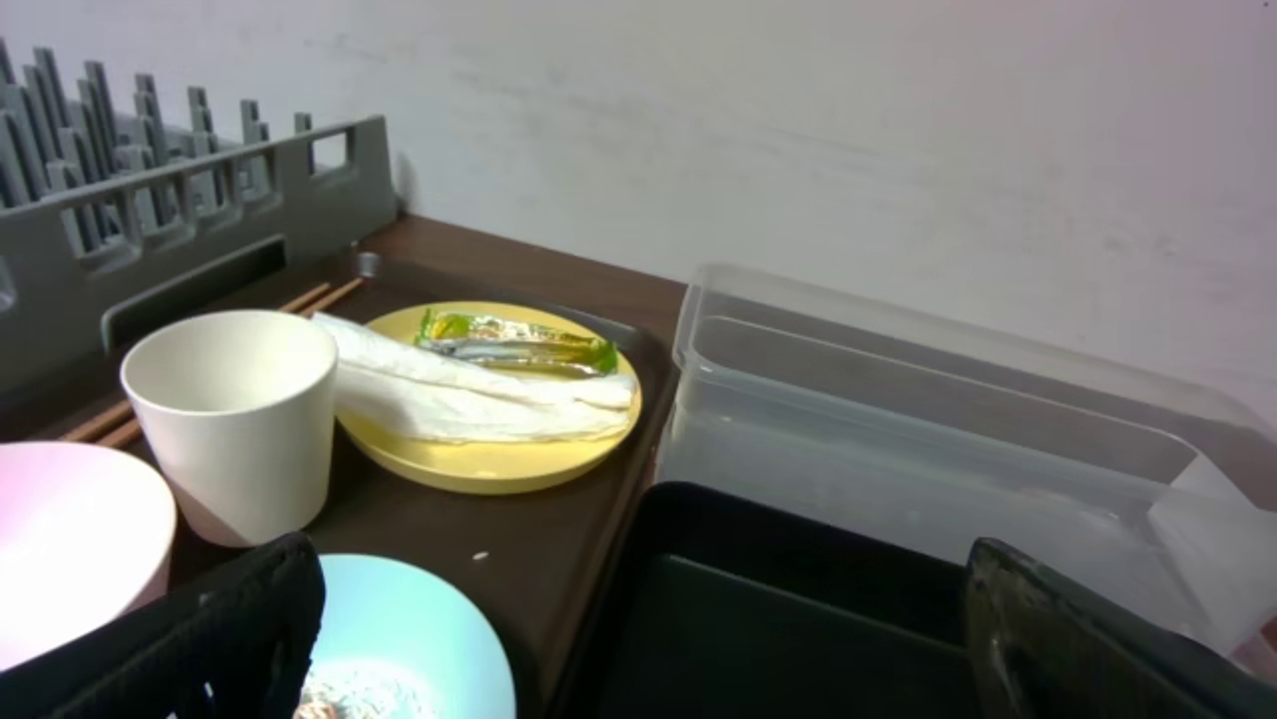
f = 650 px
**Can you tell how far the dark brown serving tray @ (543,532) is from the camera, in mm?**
Approx. 318 mm

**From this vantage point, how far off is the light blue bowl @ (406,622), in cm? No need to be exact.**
Approx. 24 cm

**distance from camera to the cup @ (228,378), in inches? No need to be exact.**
Approx. 11 in

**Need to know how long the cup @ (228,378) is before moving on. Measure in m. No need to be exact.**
Approx. 0.10 m

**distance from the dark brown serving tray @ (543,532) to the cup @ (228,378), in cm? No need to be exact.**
Approx. 16 cm

